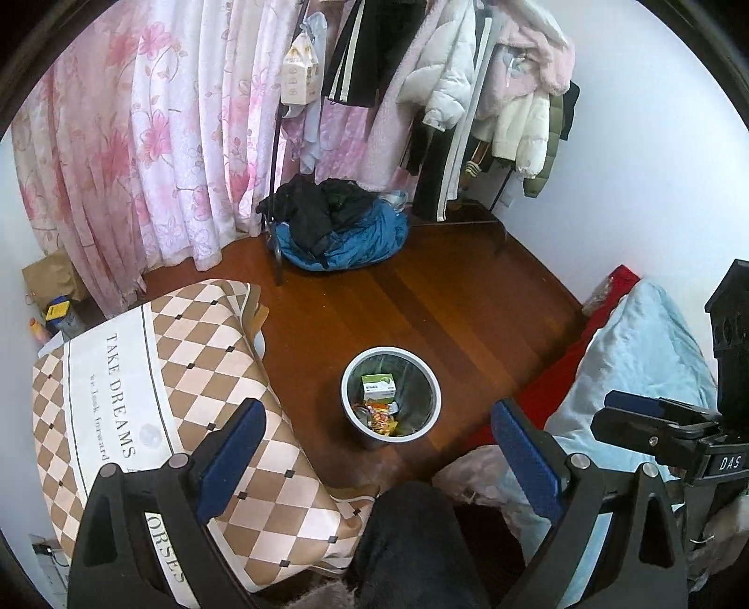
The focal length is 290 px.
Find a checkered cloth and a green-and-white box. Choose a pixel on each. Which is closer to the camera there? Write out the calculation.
Checkered cloth: at (282, 523), depth ~ 31.8 cm
Green-and-white box: at (378, 385), depth ~ 76.1 cm
Depths: 31.8 < 76.1
Closer to the camera: checkered cloth
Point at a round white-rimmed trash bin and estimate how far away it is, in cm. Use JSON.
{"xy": [417, 388], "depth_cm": 77.3}
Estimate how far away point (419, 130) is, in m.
1.151
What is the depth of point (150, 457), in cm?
30.9
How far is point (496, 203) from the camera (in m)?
1.754
